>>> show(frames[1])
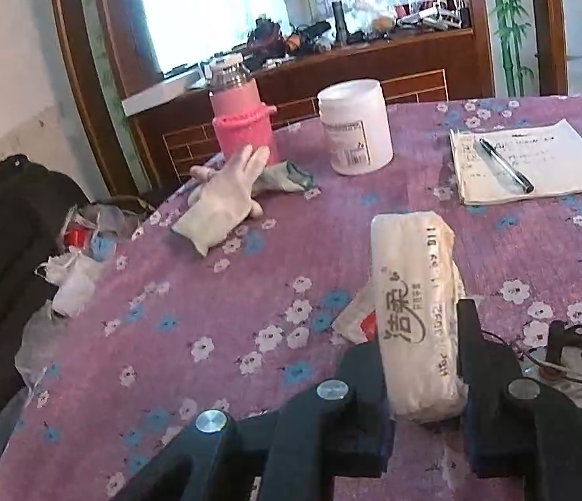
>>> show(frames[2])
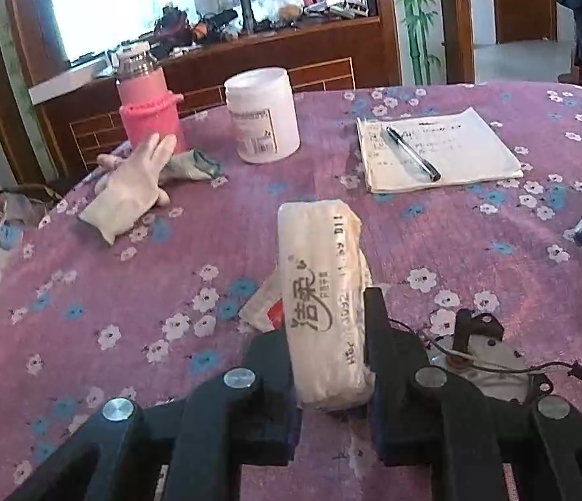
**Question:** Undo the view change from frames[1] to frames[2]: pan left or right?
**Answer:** left

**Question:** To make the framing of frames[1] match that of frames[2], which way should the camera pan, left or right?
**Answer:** right

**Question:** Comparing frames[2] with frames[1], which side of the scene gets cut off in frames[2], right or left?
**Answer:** left

